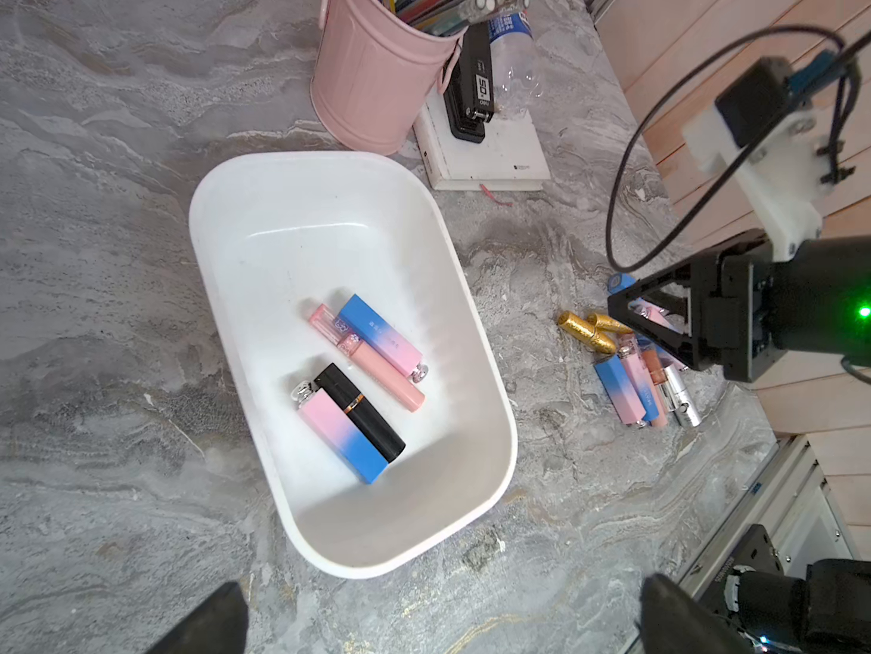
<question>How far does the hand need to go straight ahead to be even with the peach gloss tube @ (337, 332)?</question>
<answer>The peach gloss tube @ (337, 332) lies ahead of the gripper tips, along the gripper axis, by 21.1 centimeters.</answer>
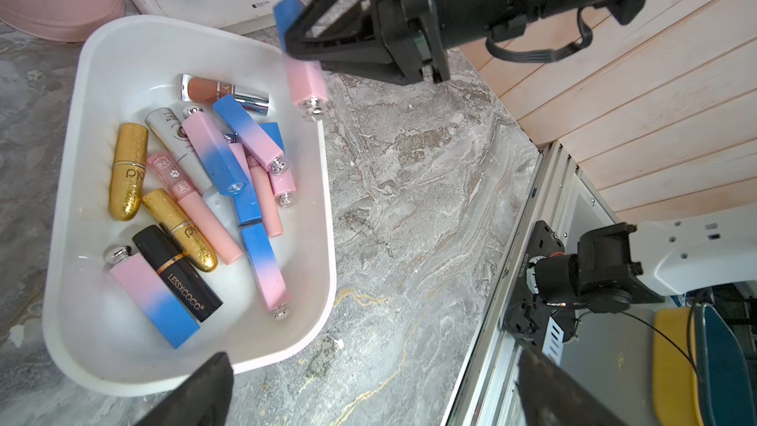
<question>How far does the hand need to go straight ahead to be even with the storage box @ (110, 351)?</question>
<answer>The storage box @ (110, 351) lies ahead of the gripper tips, along the gripper axis, by 6.3 centimeters.</answer>
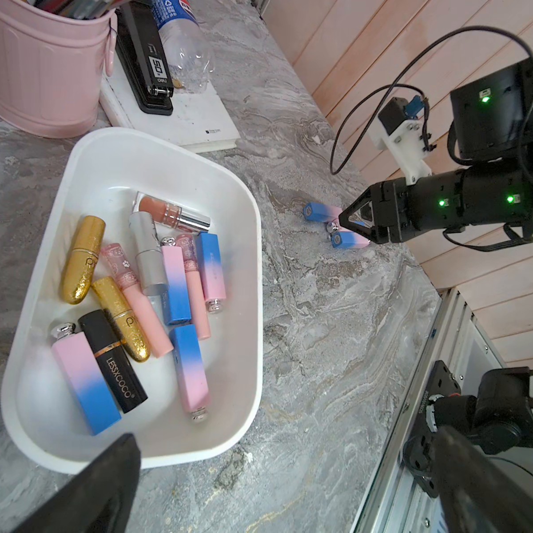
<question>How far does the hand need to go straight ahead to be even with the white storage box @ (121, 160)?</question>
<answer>The white storage box @ (121, 160) lies ahead of the gripper tips, along the gripper axis, by 22.0 centimeters.</answer>
